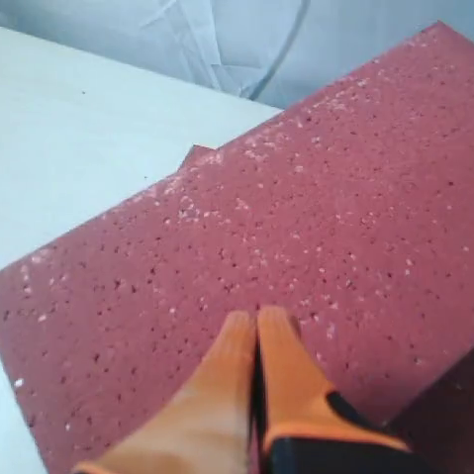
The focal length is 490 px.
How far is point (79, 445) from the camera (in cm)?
14.4
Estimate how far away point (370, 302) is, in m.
0.162
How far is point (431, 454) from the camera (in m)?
0.183
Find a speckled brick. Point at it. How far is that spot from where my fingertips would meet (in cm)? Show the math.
Where the fingertips would meet: at (259, 346), depth ≈ 12.0 cm
Speckled brick: at (398, 210), depth ≈ 17.9 cm
Forward = object depth - fingertip depth = 17.9 - 12.0 = 5.9 cm
Right of the fingertips ≈ 5.1 cm
Down from the fingertips ≈ -3.4 cm
Distance = sqrt(forward^2 + right^2 + down^2) = sqrt(5.9^2 + 5.1^2 + (-3.4)^2) = 8.5 cm
